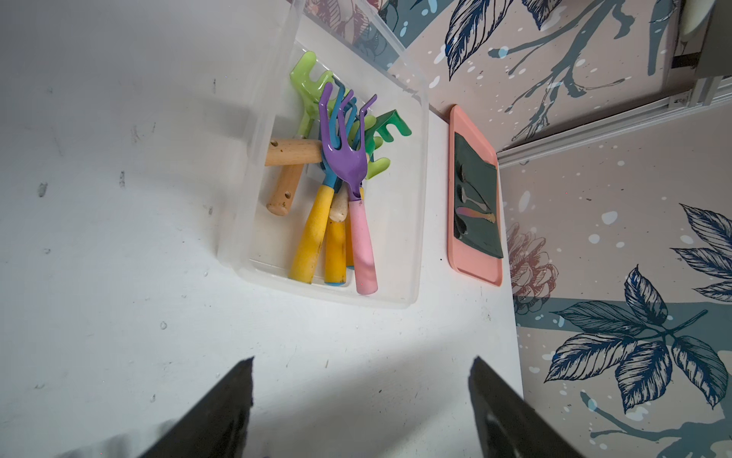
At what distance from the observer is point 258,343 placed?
24.8cm

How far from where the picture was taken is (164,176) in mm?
214

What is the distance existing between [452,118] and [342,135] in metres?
0.420

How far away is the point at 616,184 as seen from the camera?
674 mm

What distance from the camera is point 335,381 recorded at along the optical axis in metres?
0.300

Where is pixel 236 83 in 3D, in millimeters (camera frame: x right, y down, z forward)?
(-129, -136, 266)

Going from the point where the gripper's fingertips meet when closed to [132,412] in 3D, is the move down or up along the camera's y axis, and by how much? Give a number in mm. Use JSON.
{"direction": "down", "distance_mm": 75}

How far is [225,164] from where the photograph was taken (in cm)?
24.8

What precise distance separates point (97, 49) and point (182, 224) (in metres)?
0.135

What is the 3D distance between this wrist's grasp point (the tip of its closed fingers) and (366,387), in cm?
27.8

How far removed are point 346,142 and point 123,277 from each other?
0.220 meters

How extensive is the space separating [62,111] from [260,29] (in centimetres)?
20.0

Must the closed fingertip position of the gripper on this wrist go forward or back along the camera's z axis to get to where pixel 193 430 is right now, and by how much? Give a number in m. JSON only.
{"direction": "back", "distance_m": 0.031}

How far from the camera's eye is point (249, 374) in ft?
0.305

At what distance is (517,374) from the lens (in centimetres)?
69.8

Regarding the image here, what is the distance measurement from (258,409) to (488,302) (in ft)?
1.840

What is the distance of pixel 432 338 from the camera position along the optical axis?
0.446 metres

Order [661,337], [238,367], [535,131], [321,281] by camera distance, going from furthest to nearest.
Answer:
[535,131] > [661,337] > [321,281] > [238,367]

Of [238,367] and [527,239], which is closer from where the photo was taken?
[238,367]

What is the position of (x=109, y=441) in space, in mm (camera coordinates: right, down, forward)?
(-171, 138, 174)

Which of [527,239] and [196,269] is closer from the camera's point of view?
[196,269]

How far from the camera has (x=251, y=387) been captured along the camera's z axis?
0.097 metres

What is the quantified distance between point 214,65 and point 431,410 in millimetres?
526

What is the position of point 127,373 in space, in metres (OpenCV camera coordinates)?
(-0.168, 0.101, 0.184)

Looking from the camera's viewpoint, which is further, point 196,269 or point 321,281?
point 321,281

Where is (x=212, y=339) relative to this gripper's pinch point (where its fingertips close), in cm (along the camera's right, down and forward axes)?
(-12.9, 4.3, 12.7)

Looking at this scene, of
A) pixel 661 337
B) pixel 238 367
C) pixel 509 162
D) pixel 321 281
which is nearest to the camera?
pixel 238 367
